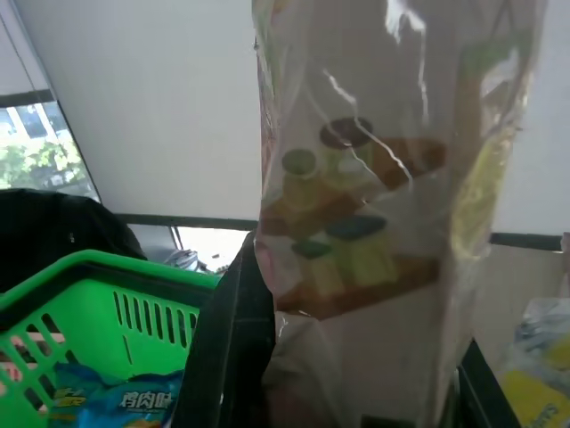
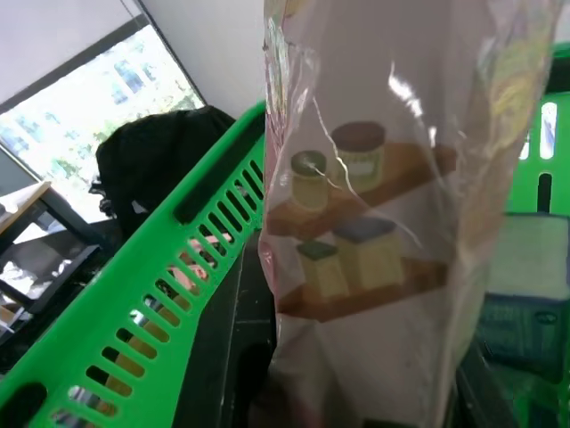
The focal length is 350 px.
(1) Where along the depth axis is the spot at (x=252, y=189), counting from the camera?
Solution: Approximately 31.7 cm
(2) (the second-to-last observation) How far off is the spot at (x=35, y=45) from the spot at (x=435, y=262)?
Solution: Approximately 108.4 cm
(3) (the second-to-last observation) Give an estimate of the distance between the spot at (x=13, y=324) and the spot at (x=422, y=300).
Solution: Approximately 35.6 cm
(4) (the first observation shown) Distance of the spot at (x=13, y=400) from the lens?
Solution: Approximately 29.3 cm
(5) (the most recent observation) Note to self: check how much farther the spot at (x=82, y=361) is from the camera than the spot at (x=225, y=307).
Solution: Approximately 12.1 cm
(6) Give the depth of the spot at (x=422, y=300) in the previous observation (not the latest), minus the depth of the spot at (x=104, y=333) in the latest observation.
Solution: -13.1 cm
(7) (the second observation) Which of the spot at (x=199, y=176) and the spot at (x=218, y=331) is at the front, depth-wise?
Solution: The spot at (x=218, y=331)
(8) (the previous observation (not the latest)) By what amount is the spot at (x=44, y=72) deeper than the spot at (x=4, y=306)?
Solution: Approximately 58.5 cm
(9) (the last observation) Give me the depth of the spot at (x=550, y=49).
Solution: Approximately 6.1 cm
